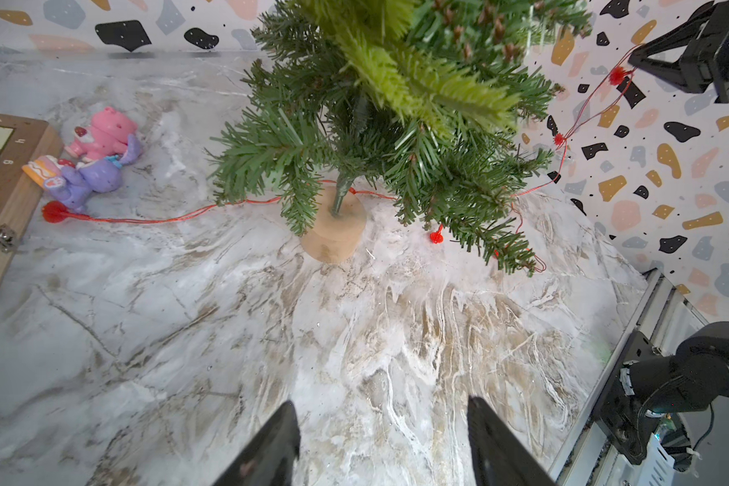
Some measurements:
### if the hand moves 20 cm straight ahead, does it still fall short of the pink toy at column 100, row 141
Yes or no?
Yes

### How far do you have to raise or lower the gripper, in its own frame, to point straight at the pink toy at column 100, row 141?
5.8 cm up

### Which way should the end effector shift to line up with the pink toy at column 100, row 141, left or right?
Left

